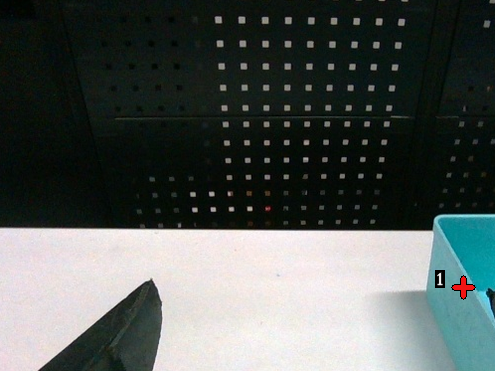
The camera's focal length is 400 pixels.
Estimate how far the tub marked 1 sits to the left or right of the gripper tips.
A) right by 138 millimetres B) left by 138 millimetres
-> A
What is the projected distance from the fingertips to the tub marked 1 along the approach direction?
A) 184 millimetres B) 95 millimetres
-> A
